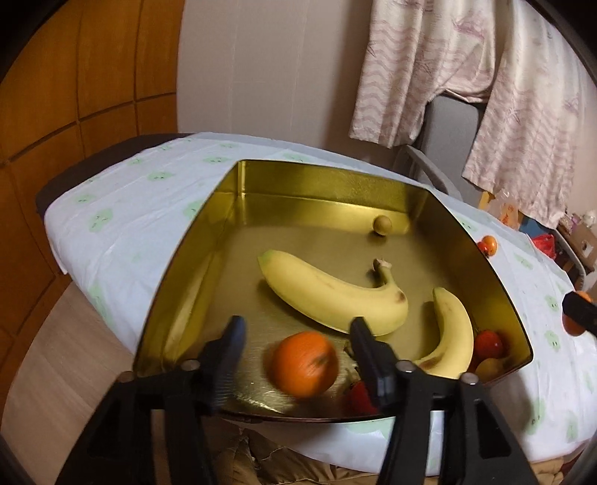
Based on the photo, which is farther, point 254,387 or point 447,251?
point 447,251

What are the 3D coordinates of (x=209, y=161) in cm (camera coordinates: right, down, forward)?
(-17.7, -20.2, 41.4)

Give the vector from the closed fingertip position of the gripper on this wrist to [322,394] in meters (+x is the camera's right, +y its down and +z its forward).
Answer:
(0.017, 0.053, 0.001)

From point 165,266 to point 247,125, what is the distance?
1.31 meters

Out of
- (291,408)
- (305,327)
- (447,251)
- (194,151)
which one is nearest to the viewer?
(291,408)

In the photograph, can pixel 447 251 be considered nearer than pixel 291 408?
No

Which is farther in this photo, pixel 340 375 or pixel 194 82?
pixel 194 82

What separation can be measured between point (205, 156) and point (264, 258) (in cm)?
39.1

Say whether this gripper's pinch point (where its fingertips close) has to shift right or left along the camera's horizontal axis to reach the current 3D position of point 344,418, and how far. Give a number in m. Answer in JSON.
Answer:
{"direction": "right", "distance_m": 0.021}

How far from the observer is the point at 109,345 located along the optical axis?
161 mm

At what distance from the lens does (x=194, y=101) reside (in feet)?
3.67

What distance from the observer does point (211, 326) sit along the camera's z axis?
6.20 inches

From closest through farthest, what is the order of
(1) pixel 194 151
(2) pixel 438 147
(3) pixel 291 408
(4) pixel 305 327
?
(3) pixel 291 408 → (4) pixel 305 327 → (1) pixel 194 151 → (2) pixel 438 147

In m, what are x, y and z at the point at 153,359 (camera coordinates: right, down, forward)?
(-0.082, 0.057, 0.104)

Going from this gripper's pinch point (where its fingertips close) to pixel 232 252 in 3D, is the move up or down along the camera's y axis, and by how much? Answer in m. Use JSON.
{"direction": "up", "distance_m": 0.042}

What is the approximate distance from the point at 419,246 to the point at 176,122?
1.65m

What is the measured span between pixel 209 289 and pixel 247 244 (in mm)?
66

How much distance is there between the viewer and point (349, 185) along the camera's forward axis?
0.986 feet

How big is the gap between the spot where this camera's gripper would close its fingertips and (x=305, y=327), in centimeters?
4.2

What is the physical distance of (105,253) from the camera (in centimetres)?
19.7

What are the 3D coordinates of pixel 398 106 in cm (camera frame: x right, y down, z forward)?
(46.8, -70.7, 80.0)

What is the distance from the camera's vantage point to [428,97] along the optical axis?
27.94 inches

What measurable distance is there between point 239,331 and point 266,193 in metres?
0.24

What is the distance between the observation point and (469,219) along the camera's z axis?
1.277 ft

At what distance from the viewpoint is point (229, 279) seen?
0.19 metres

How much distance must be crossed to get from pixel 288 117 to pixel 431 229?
117.1cm

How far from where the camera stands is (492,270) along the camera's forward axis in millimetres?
168
